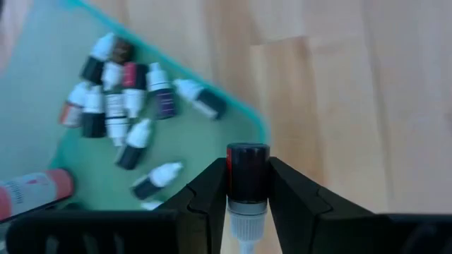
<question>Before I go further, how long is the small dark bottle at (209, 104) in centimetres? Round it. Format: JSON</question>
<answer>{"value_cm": 5}</answer>
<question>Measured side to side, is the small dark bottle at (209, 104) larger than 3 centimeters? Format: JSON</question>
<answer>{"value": false}</answer>
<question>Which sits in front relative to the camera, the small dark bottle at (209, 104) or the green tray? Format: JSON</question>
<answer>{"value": "small dark bottle"}</answer>
